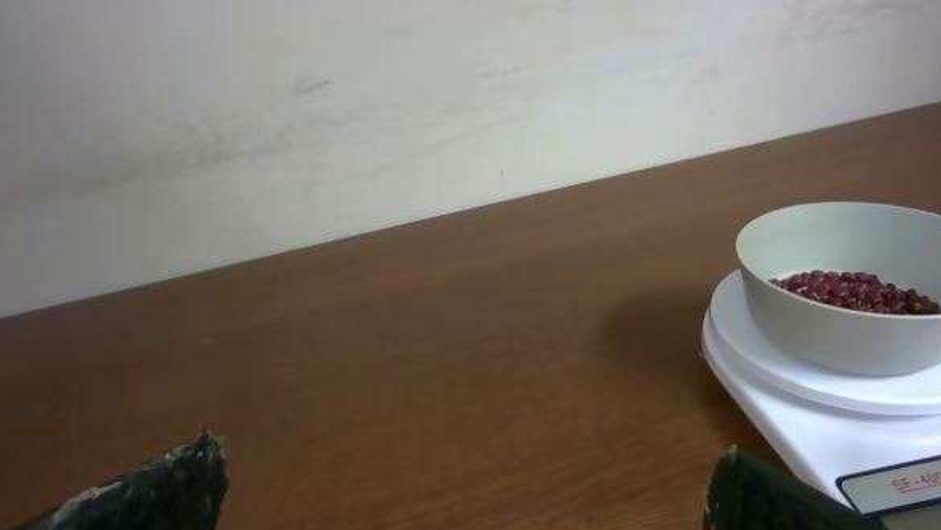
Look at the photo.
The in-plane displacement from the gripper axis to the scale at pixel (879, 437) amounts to 19.5 cm right and 10.1 cm down.
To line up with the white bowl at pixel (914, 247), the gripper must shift right.
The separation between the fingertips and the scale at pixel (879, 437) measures 25.0 cm.
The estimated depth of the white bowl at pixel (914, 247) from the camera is 29.4 cm.
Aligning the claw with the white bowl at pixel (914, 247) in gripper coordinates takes 25.1 cm right and 3.6 cm down.
